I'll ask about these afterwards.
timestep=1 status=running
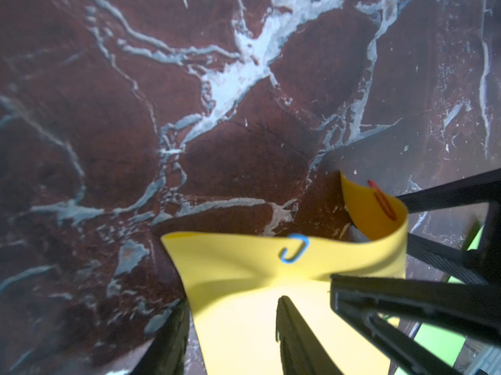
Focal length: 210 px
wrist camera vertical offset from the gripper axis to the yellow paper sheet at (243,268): In the eye-in-hand camera, the up/down gap between the gripper's aim and the yellow paper sheet at (243,268) is 0.8 centimeters up.
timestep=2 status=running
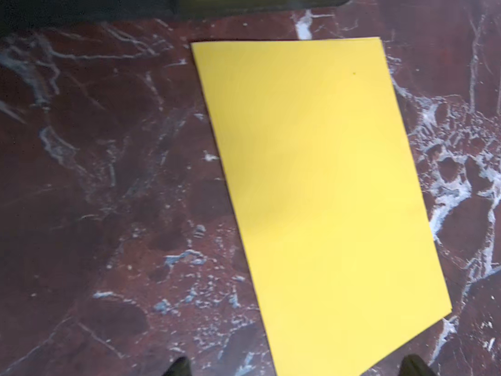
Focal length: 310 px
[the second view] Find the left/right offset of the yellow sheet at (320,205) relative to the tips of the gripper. To line the gripper up with the yellow sheet at (320,205), it needs to move 1.6 centimeters to the right.
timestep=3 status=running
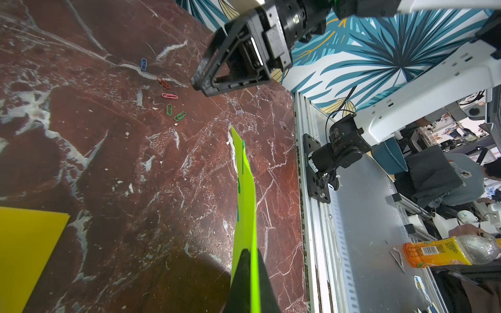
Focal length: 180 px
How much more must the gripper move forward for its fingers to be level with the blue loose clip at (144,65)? The approach depth from the fingertips to the blue loose clip at (144,65) is about 30.2 centimeters.
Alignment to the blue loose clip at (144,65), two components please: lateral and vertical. Depth aside, aligning with the blue loose clip at (144,65) needs a move of 19.8 centimeters to the left and 8.2 centimeters up.
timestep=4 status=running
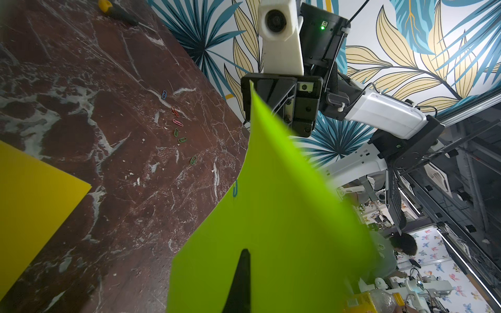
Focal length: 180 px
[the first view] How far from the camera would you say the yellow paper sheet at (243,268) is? The estimated depth of the yellow paper sheet at (243,268) from the camera is 10.3 centimeters.
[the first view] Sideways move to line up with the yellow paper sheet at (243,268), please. Laterally, the yellow paper sheet at (243,268) lies away from the gripper tips by 0.4 centimeters to the right.
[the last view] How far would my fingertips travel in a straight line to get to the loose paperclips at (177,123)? Distance from the fingertips to the loose paperclips at (177,123): 37.8 centimeters.
